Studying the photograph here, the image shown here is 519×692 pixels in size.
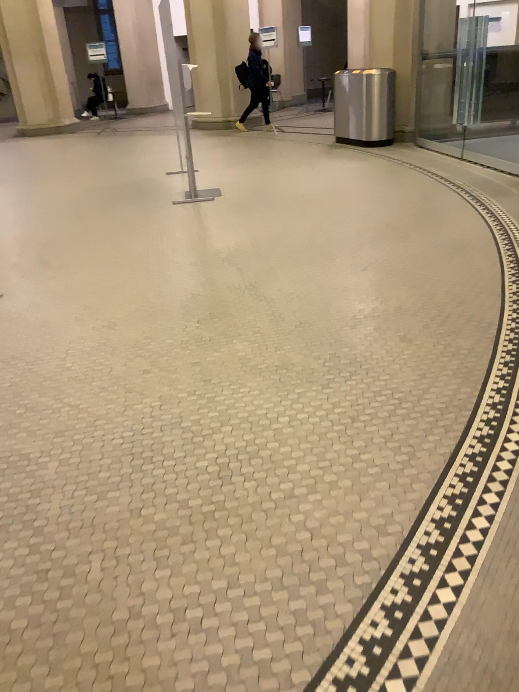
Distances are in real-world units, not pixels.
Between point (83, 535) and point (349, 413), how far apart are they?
112cm

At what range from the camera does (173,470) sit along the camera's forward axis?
211 centimetres

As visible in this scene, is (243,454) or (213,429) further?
(213,429)

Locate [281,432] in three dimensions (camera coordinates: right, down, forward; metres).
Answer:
(0.09, 0.37, 2.28)

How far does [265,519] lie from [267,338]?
4.40 ft

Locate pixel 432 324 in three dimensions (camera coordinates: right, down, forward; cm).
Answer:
(92, -7, 304)

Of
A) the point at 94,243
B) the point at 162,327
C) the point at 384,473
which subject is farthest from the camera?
the point at 94,243

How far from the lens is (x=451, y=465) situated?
2.02m

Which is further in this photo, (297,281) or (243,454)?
(297,281)

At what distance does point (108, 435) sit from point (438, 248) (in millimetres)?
2827

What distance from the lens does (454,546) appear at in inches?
66.6

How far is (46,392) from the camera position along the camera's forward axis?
8.89 feet

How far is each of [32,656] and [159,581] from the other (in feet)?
1.20

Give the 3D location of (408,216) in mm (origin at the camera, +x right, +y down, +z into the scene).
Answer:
(1285, -1048, 4918)

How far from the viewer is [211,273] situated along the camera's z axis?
13.3ft

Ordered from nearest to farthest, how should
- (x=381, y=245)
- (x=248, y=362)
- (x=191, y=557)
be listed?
(x=191, y=557) < (x=248, y=362) < (x=381, y=245)

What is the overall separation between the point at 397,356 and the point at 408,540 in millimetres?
1179

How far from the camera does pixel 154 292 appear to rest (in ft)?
12.5

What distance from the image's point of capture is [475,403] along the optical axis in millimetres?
2355

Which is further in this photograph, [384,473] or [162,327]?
[162,327]

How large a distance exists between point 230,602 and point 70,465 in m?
0.92

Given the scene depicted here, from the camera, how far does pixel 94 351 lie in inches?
121

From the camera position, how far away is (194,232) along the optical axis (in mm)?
4984
